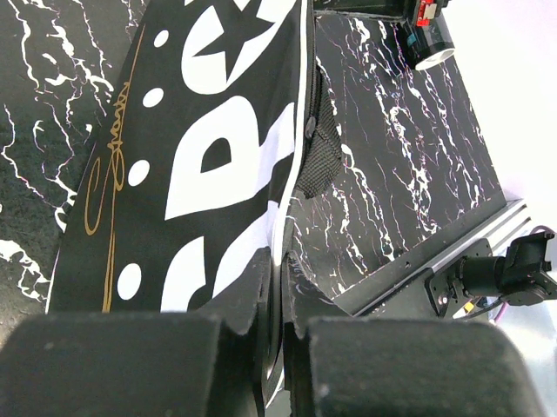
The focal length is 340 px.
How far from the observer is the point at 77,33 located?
1.027ft

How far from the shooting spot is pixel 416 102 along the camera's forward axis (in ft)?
1.919

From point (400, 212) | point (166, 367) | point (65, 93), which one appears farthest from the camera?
point (400, 212)

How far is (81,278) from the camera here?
0.793 ft

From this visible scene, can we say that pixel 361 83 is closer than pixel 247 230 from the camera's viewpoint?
No

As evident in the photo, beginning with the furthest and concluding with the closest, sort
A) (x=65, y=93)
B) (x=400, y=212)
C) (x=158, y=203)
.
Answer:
(x=400, y=212) → (x=65, y=93) → (x=158, y=203)

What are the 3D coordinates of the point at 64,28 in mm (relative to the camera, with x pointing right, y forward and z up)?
(-198, 309, 169)

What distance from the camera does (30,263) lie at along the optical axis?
26.6cm

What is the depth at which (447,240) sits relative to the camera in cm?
57.2

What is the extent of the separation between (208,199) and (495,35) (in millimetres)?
771

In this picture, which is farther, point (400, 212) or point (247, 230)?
point (400, 212)

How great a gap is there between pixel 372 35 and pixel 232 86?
0.451 m

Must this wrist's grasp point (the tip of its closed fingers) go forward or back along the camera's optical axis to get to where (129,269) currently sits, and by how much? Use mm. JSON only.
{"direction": "forward", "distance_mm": 54}

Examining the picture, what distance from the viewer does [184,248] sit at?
17.7 cm

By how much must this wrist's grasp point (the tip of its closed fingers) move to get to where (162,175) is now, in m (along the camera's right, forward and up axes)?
(-0.071, 0.062, 0.042)

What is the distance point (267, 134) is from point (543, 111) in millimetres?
737

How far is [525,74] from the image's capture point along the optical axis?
2.176 ft

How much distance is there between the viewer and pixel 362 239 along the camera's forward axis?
0.461m

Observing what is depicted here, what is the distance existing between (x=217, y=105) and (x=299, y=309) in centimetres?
15.6

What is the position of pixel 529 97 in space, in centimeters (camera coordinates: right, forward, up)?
(49.9, 67.0, 22.8)

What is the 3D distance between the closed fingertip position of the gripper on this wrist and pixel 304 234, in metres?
0.264

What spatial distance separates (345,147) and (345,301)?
21.0cm

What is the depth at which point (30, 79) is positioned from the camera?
28.7 centimetres

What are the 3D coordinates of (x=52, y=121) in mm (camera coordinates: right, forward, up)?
(-197, 291, 79)

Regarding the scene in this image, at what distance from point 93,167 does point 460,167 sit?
601mm

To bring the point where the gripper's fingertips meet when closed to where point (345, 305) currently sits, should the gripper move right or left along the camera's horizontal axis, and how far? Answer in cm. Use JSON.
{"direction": "right", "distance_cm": 8.5}
